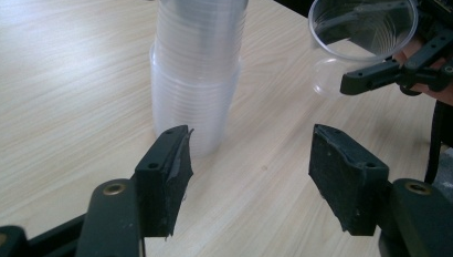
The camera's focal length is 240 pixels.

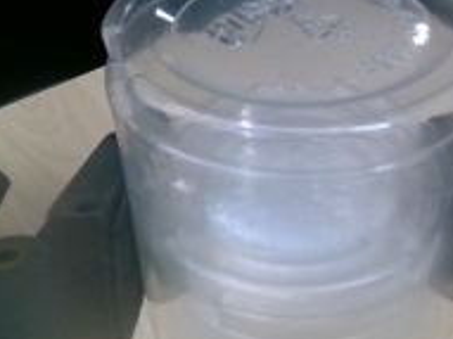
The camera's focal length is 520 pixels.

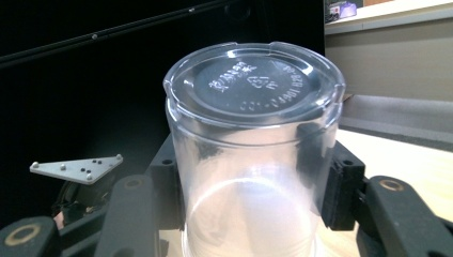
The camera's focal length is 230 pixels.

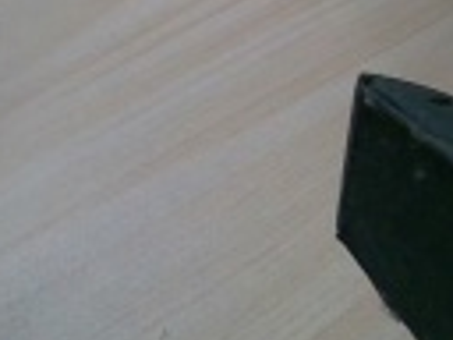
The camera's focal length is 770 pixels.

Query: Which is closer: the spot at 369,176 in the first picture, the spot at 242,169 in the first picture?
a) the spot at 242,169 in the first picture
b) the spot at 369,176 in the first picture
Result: b
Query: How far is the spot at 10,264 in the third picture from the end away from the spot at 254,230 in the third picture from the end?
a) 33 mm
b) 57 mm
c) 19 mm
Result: a
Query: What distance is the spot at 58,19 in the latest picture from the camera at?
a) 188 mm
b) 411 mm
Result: a
